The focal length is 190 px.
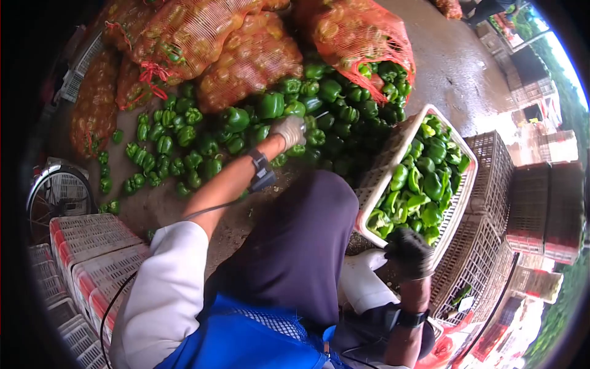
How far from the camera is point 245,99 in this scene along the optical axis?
61.4cm

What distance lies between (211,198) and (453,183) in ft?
2.488

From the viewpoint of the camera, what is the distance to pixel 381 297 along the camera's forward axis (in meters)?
0.471

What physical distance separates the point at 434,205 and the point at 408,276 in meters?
0.312

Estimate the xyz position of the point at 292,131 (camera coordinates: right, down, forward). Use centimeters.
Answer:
(-4.5, -14.1, 43.3)

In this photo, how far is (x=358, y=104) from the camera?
645 mm

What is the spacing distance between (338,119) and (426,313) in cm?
67.4

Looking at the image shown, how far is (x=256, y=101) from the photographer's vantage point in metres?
0.588

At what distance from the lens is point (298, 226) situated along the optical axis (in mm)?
257

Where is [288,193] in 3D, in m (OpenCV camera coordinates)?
(-0.032, 0.004, 0.268)

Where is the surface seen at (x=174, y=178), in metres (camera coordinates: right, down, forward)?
(-0.553, -0.051, 0.613)

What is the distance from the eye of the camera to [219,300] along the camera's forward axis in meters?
0.286

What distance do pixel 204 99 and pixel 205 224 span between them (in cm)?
54.3

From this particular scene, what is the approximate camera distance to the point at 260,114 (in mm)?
598

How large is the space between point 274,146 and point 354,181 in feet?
1.318

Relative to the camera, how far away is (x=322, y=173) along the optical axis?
0.267 meters

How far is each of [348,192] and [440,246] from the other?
0.513 m

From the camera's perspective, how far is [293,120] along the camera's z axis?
44.1cm
